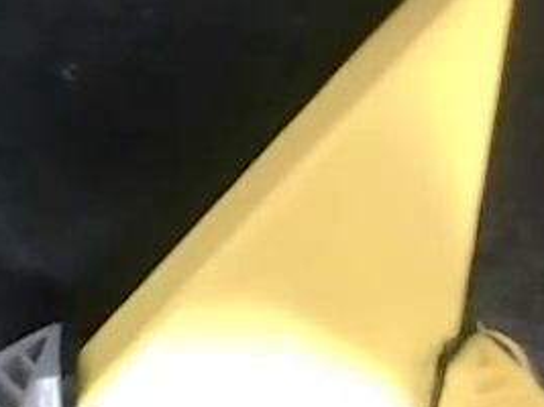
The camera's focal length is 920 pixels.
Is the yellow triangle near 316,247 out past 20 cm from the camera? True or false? False.
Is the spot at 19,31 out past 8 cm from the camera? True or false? True.
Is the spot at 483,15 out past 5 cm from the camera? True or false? True.
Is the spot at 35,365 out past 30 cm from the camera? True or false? False.
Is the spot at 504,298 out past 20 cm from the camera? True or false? False.
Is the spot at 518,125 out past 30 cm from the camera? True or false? False.
